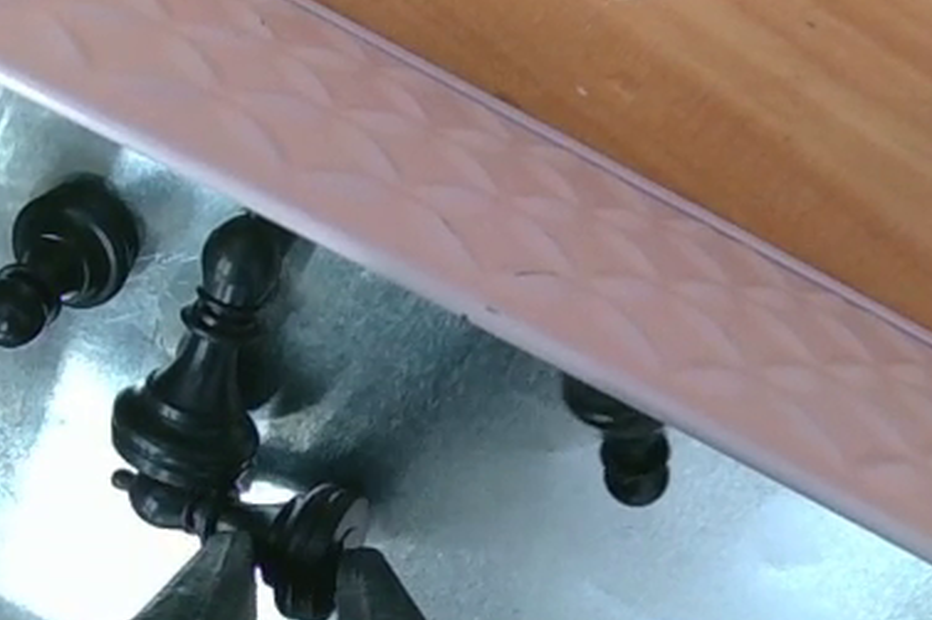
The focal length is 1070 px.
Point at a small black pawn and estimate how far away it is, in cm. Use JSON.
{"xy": [72, 230], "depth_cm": 13.1}
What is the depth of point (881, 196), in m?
0.118
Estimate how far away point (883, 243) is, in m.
0.121
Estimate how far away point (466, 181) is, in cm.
9.9
